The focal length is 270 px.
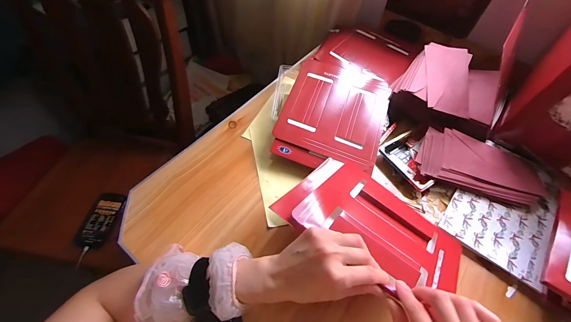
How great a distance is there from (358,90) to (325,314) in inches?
17.31

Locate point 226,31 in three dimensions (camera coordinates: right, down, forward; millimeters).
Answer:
(-252, -550, 1133)

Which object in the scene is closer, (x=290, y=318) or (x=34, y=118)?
(x=290, y=318)

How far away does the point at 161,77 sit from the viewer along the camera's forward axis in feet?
2.546

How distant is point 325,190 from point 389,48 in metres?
0.504

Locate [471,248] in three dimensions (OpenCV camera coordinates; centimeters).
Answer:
(30.4, 14.4, 43.7)

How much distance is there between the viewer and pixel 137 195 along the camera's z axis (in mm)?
458

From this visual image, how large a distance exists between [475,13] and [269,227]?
2.293 feet

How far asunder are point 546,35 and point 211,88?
1119mm

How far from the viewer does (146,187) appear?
46.8cm

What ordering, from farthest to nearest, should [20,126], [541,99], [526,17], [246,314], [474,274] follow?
[20,126], [526,17], [541,99], [474,274], [246,314]

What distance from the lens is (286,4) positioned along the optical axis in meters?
0.859

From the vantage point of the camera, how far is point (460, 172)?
489 mm

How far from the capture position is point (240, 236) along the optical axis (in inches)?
17.03

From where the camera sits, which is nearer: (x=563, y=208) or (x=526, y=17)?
(x=563, y=208)

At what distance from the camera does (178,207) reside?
45.7cm

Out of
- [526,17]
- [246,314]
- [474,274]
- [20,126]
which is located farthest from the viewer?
[20,126]

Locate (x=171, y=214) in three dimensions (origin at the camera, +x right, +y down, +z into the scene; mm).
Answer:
(-191, 91, 449)

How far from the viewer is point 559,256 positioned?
385mm

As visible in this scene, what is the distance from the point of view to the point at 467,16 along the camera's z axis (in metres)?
0.655

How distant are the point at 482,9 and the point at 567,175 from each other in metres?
0.408

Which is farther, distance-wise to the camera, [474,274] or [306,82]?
[306,82]

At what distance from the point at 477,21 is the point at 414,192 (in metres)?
0.480
